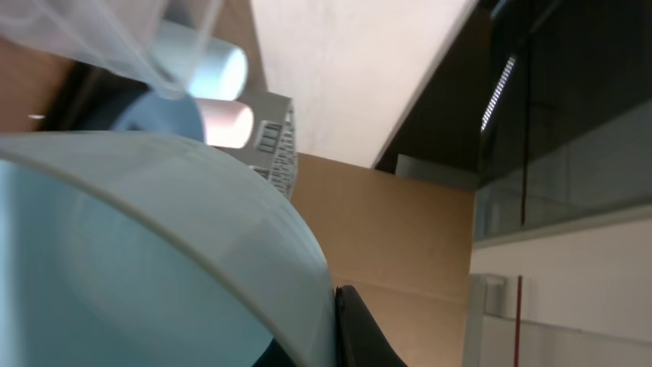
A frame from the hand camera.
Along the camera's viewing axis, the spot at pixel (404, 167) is 122.1 centimetres out.
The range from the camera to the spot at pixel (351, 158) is 120.6 centimetres.
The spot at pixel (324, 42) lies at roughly 64.3 centimetres from the camera.
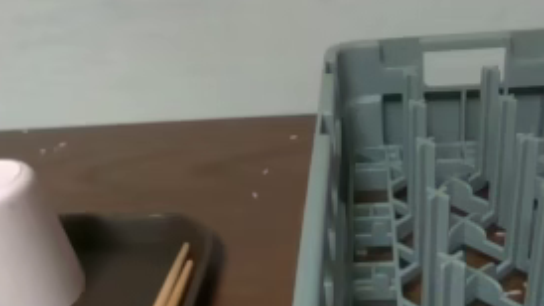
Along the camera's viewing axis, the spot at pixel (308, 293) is 21.2 centimetres out.
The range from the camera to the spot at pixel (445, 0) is 55.4 centimetres.
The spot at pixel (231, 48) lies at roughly 59.8 centimetres from the camera.
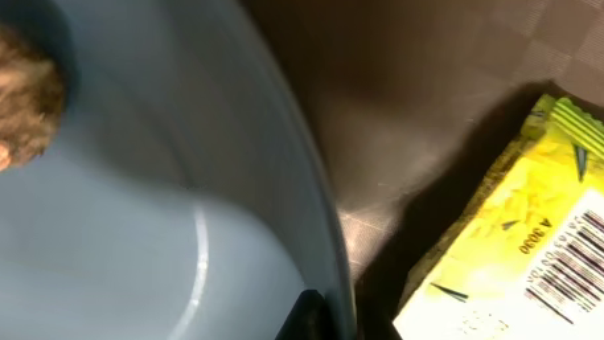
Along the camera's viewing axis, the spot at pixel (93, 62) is 11.2 centimetres out.
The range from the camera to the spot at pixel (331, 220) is 11.3 centimetres.
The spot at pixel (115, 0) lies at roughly 10.7 centimetres from the camera.
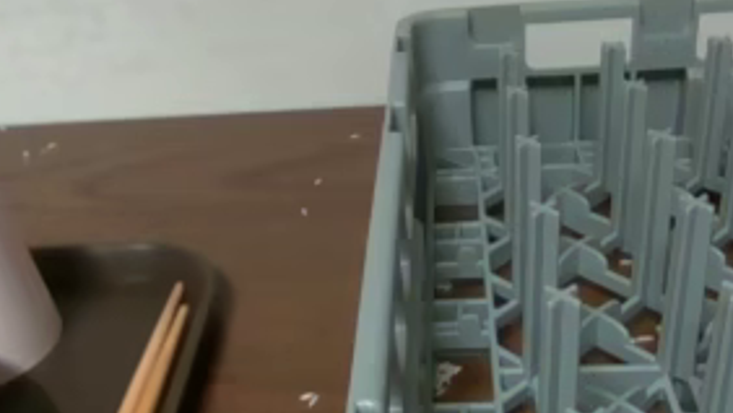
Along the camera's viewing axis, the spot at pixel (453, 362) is 36.8 centimetres out.
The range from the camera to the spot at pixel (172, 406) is 34.5 centimetres.
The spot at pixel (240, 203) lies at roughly 50.8 centimetres from the camera.
